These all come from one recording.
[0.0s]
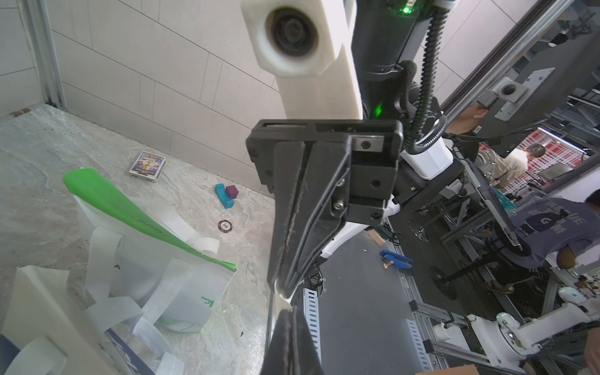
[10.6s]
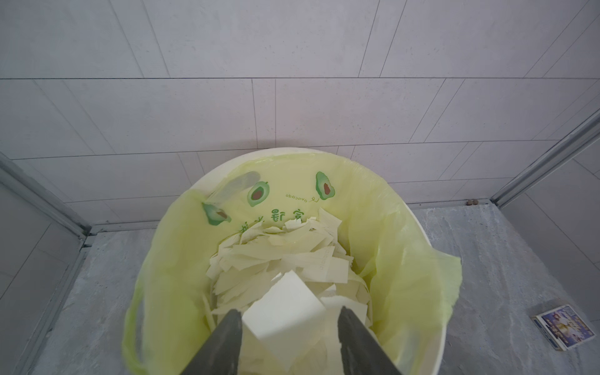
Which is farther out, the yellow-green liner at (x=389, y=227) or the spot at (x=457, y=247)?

spot at (x=457, y=247)

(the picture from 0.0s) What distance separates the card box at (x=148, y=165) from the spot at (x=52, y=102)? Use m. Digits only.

0.319

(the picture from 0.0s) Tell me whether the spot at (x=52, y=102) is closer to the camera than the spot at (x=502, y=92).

no

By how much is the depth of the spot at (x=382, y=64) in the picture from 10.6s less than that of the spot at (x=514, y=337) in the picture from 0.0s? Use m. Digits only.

0.327

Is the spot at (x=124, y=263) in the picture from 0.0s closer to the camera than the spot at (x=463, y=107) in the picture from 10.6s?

yes

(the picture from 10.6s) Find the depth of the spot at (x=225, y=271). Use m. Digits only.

0.295

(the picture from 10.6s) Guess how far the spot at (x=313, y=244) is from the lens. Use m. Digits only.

0.314

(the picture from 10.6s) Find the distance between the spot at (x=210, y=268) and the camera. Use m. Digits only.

0.288

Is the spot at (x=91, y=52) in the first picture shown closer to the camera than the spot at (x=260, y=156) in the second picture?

no

